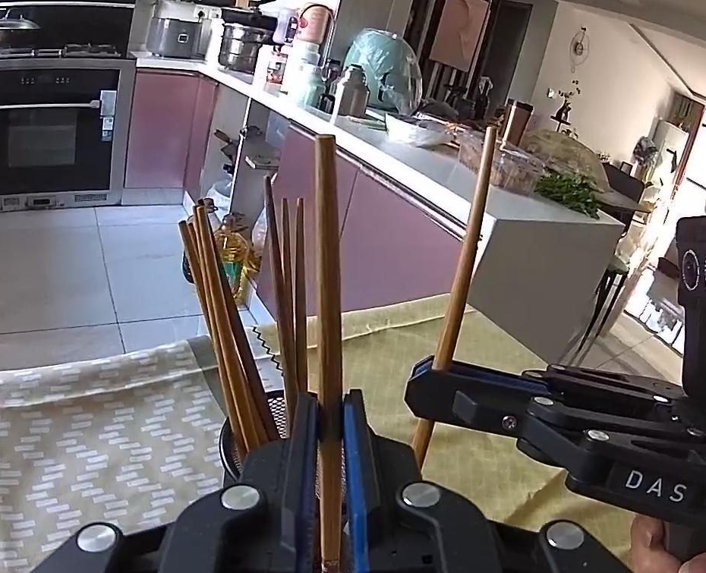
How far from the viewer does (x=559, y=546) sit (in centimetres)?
6.4

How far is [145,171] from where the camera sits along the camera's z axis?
2.208m

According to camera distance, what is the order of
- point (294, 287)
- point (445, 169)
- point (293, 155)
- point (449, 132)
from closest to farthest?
1. point (294, 287)
2. point (445, 169)
3. point (449, 132)
4. point (293, 155)

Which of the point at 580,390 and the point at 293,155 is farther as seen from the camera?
the point at 293,155

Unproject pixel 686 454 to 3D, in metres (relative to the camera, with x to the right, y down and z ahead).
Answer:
(0.107, 0.053, 0.113)

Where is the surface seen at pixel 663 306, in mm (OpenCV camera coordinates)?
(3004, 188, 3800)

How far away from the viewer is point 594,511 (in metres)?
0.352

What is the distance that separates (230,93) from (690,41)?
405.3cm

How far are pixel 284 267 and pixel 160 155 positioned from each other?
2.275 meters

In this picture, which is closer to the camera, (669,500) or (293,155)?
(669,500)

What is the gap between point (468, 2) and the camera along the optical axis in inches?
128.93

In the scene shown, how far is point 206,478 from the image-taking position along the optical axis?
30.5 centimetres

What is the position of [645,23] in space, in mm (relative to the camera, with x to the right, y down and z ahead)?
(2776, -2432, 3221)

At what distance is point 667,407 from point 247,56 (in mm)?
2143

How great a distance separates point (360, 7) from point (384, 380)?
170.6cm

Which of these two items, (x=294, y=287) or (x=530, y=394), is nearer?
(x=530, y=394)

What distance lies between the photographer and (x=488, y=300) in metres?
0.885

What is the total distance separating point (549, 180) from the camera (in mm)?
1116

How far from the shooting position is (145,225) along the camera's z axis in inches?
83.51

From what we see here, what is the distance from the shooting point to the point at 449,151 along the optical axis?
123.5cm

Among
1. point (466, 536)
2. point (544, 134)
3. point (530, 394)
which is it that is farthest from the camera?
point (544, 134)

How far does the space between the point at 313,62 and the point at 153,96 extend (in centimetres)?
88.0

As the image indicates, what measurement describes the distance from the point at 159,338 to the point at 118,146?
1165mm
